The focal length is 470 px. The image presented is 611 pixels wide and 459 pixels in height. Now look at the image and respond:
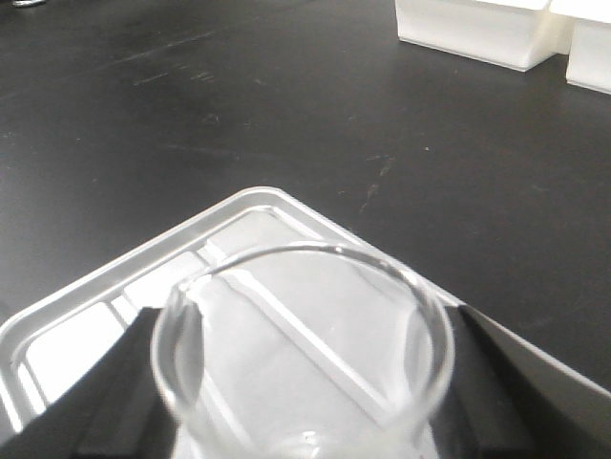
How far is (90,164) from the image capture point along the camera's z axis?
0.986ft

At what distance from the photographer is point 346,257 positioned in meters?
0.138

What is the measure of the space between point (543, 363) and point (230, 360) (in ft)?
0.485

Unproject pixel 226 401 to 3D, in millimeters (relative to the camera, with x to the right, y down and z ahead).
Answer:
(-33, 76, 194)

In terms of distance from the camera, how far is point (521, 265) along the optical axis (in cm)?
21.1

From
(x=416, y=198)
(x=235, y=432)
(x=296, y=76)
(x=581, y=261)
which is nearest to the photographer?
(x=235, y=432)

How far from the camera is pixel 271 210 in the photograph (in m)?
0.246

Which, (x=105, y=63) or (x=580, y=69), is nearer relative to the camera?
(x=580, y=69)

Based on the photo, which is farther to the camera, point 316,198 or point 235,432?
point 316,198

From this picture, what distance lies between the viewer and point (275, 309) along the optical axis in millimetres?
212

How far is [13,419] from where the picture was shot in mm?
163

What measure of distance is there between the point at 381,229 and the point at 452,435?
6.08 inches

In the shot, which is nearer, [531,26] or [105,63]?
[531,26]

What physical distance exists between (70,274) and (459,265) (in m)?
0.179

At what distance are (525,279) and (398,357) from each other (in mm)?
65

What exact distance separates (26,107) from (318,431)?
34.8 cm

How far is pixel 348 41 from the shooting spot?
0.456 meters

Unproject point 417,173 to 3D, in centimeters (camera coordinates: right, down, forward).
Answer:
(6.3, -2.4, 27.1)

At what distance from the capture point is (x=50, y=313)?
0.655 feet

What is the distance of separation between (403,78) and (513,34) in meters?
0.083

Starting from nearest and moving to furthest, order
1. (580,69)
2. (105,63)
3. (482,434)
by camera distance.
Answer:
(482,434), (580,69), (105,63)

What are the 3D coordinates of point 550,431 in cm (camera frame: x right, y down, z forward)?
(3.5, 3.1, 6.9)

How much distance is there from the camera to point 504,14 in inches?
13.41
